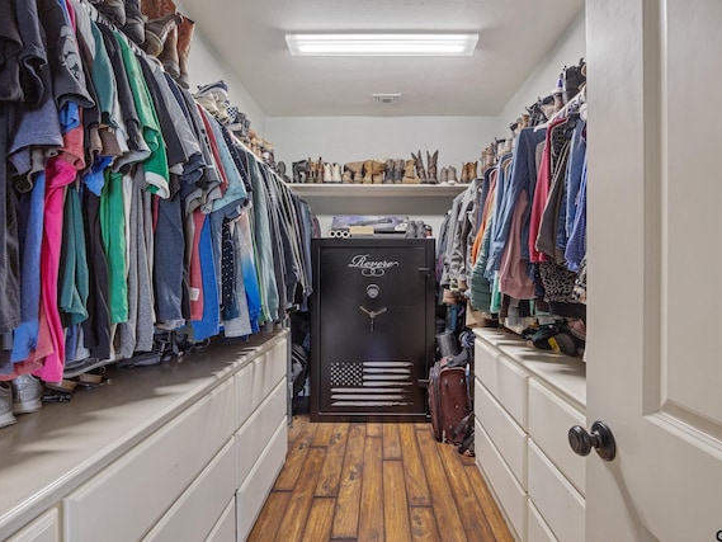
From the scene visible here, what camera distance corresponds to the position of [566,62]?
218 cm

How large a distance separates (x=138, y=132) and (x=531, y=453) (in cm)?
154

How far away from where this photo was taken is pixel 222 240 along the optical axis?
4.40 ft

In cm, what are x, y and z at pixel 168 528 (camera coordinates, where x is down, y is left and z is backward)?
(61, 46, -95)

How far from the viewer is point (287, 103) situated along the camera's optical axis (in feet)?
10.7

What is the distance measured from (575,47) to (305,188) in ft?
6.76

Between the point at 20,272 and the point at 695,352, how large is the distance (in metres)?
0.99

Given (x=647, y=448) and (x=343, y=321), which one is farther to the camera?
(x=343, y=321)

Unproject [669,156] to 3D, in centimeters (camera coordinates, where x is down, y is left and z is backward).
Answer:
(-15, -40, -50)

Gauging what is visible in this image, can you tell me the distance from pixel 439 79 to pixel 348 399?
2425 mm

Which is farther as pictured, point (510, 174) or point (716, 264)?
point (510, 174)

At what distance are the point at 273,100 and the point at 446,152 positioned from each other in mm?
1543

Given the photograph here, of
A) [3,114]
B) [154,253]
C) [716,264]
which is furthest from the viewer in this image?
[154,253]

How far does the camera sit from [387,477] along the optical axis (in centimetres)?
211

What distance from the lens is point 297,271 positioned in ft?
6.75

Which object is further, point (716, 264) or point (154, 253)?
point (154, 253)

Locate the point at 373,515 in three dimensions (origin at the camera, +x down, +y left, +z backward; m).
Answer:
(1.11, -0.06, -1.78)

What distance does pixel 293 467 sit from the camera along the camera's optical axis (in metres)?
2.25

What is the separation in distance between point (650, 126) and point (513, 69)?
2.50 metres

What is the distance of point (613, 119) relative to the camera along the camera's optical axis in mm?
617

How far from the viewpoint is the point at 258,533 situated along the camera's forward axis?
5.49 ft

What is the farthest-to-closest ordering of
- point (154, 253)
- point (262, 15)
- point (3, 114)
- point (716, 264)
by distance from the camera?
point (262, 15) → point (154, 253) → point (3, 114) → point (716, 264)

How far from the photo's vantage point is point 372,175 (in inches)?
127
